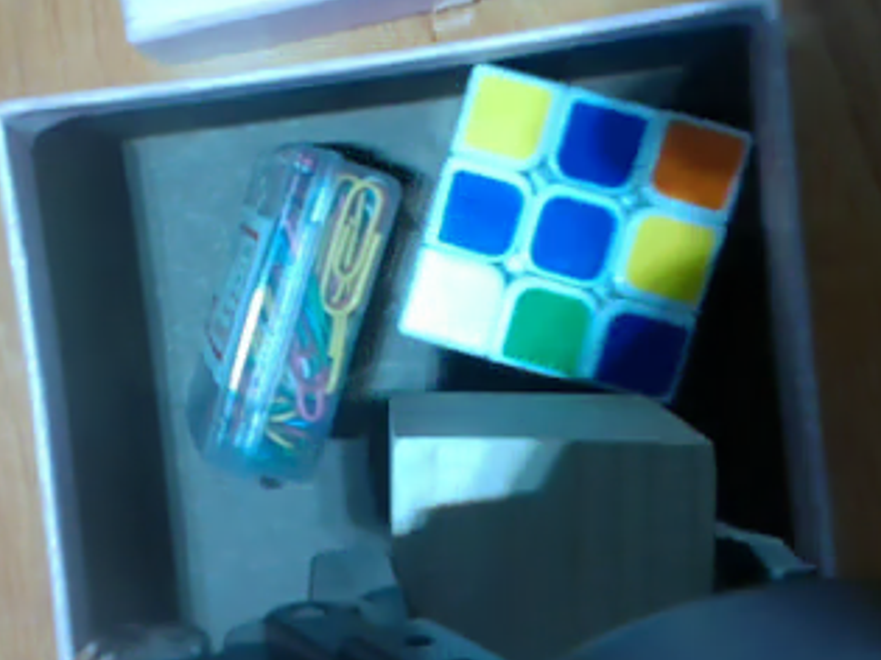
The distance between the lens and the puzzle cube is 9.6 in.
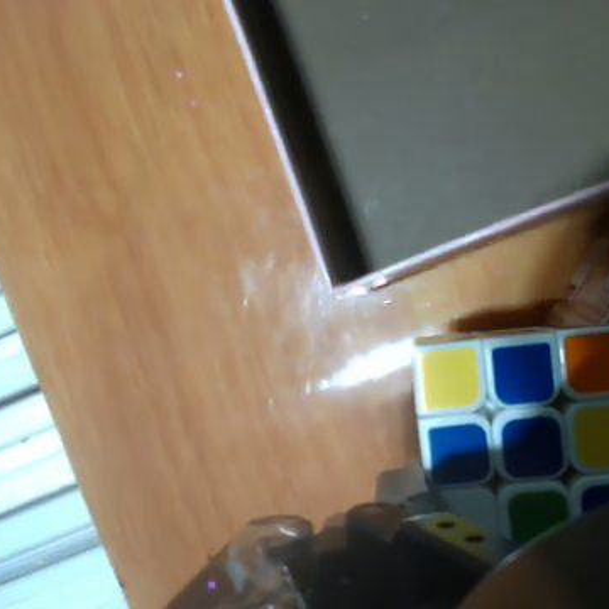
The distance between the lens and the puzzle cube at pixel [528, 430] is 6.5 in.
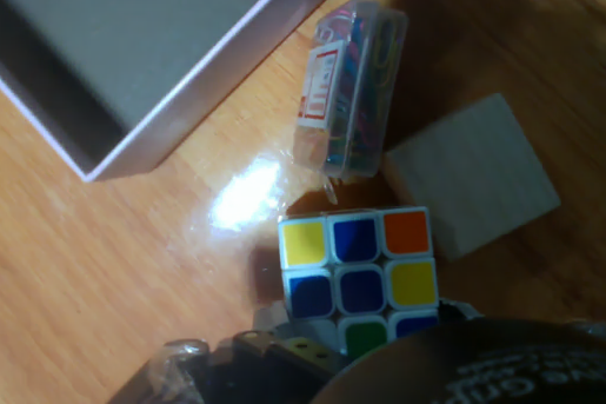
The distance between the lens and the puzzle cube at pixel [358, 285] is 6.5 in.
